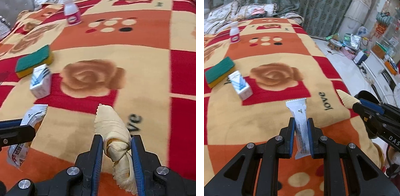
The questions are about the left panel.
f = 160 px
<question>Say how far pixel (191, 90) is from the twisted yellowish wrapper located at (117, 143). Use m.</question>
<answer>0.163</answer>
<question>Not the pixel distance, the real one: how far is pixel (166, 157) from pixel (69, 57) in m?</question>
<answer>0.298</answer>
<question>Looking at this photo, what's the depth of pixel (14, 60) in m?</question>
<answer>0.471</answer>
<question>Would you say the twisted yellowish wrapper located at (117, 143) or pixel (6, 65) is farther from the camera?</question>
<answer>pixel (6, 65)</answer>
<question>distance from pixel (177, 184) to pixel (2, 86) in m?</question>
<answer>0.438</answer>
<question>Give the 3D distance separating pixel (6, 65) and pixel (14, 60). Use m.</question>
<answer>0.033</answer>
